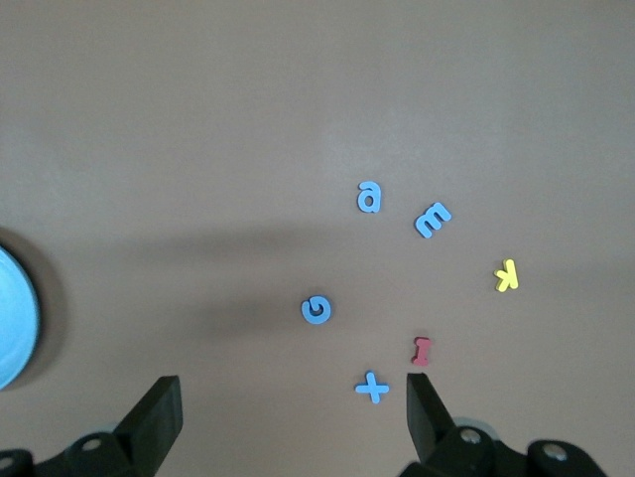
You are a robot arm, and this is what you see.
How far ahead of the fingertips is the blue plate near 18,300, measured along the gripper's pointing direction? Reply in plain English.
Answer: The blue plate: 26.7 centimetres.
How far do I need to slide sideways to line up with the small blue letter near 371,191? Reply in plain English.
Answer: For the small blue letter near 371,191: 7.0 centimetres to the right.
sideways offset the blue plate vs gripper
Reply in plain English.
Answer: That's 32.8 centimetres to the left.
Determine if the end effector, advanced 10 centimetres along its pointing direction, would still be short of the small blue letter near 371,191.
Answer: yes
